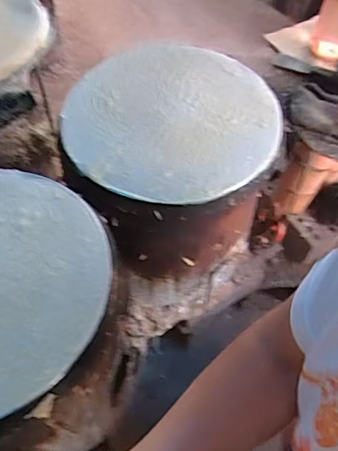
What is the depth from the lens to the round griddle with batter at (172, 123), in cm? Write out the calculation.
Edge pixels: (60, 126), (284, 126)
Physical size parallel to the image plane ≈ 39.1 cm
Apparent size = 284 - 60 = 224 px
Focal length ≈ 450 px
Distance from the camera = focal length · physical size / apparent size = 450 · 39.1 / 224 = 78.5 cm
